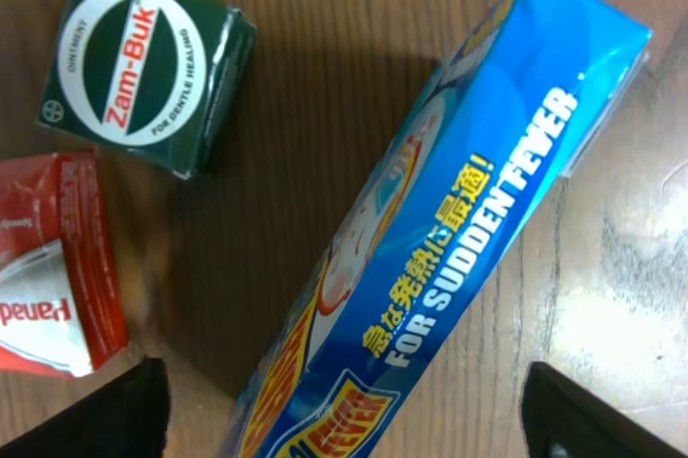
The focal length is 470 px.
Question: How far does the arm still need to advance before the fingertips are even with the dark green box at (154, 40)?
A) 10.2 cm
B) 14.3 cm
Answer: A) 10.2 cm

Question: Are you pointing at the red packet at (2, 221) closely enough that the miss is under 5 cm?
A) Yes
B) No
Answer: B) No

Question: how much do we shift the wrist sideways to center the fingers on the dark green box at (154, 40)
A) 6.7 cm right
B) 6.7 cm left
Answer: B) 6.7 cm left

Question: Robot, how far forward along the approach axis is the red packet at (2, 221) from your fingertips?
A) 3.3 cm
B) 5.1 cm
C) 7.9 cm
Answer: C) 7.9 cm

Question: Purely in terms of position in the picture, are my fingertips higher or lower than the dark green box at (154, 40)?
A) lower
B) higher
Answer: A) lower

